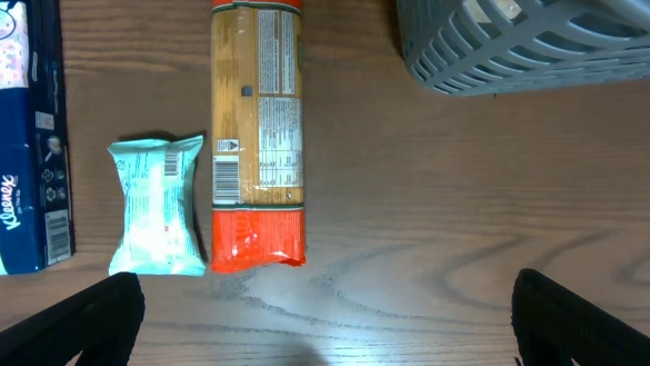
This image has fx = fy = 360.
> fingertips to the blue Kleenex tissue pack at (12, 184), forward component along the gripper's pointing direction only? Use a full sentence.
Measured along the approach axis, the fingertips are short of the blue Kleenex tissue pack at (12, 184) by 18.6 centimetres.
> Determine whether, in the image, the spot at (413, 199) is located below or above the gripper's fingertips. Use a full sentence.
The spot at (413, 199) appears above the gripper's fingertips in the image.
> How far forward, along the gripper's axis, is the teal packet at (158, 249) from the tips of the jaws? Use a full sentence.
The teal packet at (158, 249) lies ahead of the gripper tips, along the gripper axis, by 18.3 centimetres.
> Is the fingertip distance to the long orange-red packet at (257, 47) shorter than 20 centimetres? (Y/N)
N
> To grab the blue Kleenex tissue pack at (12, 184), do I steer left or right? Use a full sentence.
Relative to the end effector, the blue Kleenex tissue pack at (12, 184) falls on the left.
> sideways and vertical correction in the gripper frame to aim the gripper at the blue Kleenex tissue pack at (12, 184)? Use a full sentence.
Move the gripper 24.6 centimetres to the left and 7.0 centimetres down.
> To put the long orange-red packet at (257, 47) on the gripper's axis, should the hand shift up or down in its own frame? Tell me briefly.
Move the gripper up.
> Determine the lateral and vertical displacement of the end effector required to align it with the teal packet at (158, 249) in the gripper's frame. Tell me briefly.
Go 13.6 centimetres to the left and 13.5 centimetres down.
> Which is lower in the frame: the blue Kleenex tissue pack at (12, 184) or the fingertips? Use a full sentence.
In the frame, the fingertips appear lower than the blue Kleenex tissue pack at (12, 184).
